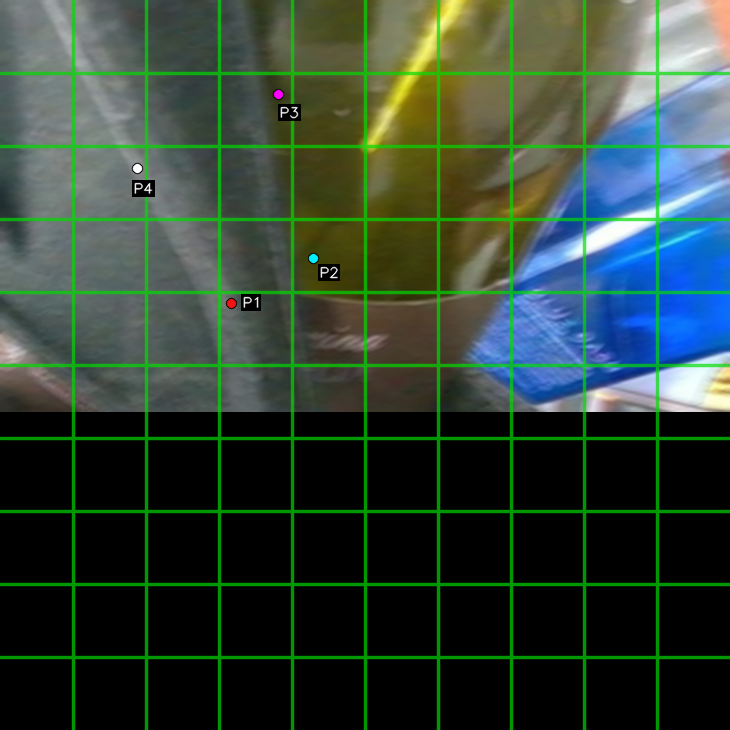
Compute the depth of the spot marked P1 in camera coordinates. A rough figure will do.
3 in.
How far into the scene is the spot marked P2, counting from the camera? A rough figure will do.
3 in.
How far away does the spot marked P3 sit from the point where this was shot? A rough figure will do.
3 in.
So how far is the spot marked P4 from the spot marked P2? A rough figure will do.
1 in.
